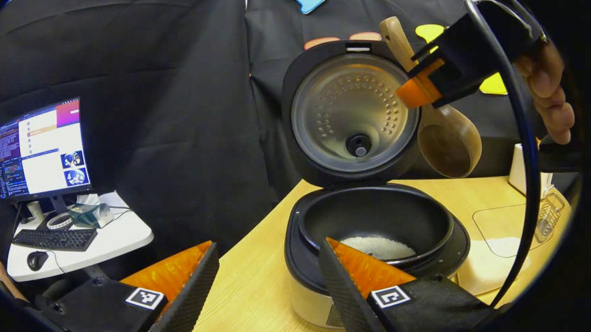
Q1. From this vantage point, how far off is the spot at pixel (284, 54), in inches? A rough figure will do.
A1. 29 in.

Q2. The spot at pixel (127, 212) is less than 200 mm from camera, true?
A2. No.

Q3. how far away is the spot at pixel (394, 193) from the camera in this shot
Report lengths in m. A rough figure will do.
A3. 0.31 m.

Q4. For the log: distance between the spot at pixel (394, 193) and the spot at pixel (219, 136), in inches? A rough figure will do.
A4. 27 in.

